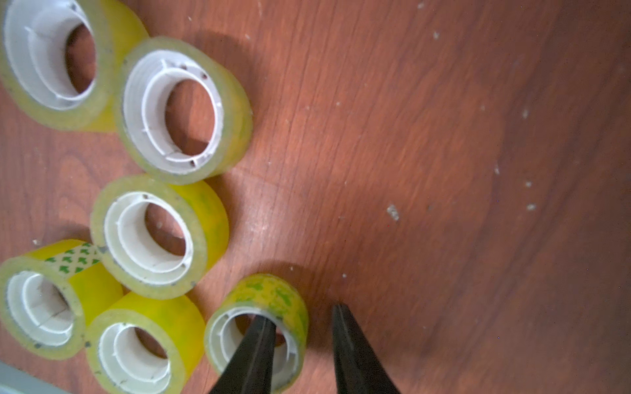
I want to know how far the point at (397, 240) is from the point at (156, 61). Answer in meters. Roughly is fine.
0.10 meters.

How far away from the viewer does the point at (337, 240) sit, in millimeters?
89 millimeters.

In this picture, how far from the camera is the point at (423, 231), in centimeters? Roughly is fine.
8 centimeters.

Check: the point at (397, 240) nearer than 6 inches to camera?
Yes.

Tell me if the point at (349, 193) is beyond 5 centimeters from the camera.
Yes.

